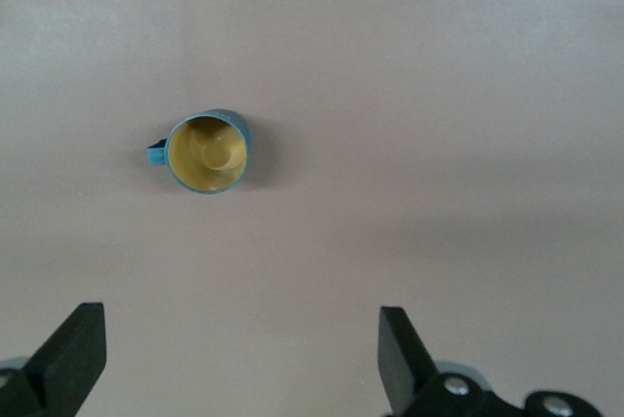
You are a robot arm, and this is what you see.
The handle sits 34 cm from the gripper's fingertips.
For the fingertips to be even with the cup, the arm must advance 40 cm.
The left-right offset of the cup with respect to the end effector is 7 cm left.
